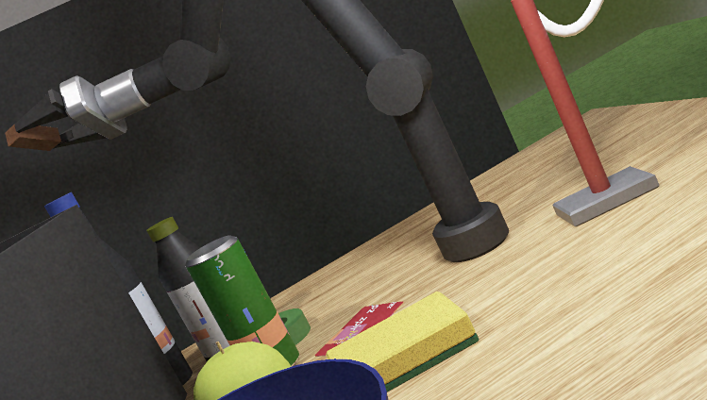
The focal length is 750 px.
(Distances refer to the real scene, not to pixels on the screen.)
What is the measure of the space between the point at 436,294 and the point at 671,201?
22.0 cm

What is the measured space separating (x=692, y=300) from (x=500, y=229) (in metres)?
0.27

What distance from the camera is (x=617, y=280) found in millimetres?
564

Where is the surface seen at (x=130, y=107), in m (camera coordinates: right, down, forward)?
(-0.248, -0.103, 0.833)

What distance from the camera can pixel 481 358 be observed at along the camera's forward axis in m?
0.55

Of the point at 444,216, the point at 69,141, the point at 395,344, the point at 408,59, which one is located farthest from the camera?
the point at 69,141

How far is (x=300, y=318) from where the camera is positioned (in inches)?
29.85

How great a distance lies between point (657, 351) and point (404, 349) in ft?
0.59

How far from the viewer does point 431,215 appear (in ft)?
3.13

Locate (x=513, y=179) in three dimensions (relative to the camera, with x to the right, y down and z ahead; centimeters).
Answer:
(19.7, -2.5, 93.5)

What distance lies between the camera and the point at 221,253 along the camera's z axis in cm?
65.9

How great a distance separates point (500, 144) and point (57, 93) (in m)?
0.78

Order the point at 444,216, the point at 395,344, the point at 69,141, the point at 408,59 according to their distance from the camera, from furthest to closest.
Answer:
the point at 69,141 → the point at 444,216 → the point at 408,59 → the point at 395,344

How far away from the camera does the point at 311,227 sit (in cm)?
122.6

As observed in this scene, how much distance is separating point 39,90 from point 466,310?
0.75 metres

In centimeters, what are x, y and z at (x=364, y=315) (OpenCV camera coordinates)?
(1.1, 11.3, 73.3)

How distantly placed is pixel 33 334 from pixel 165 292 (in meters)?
0.62

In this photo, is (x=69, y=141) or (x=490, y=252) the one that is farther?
(x=69, y=141)

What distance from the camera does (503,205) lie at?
2.815ft

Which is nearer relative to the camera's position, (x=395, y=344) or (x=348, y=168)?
(x=395, y=344)

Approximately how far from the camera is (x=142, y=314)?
77.1 cm

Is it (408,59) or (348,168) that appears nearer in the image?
(408,59)

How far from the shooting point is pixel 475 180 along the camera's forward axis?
1.01 metres
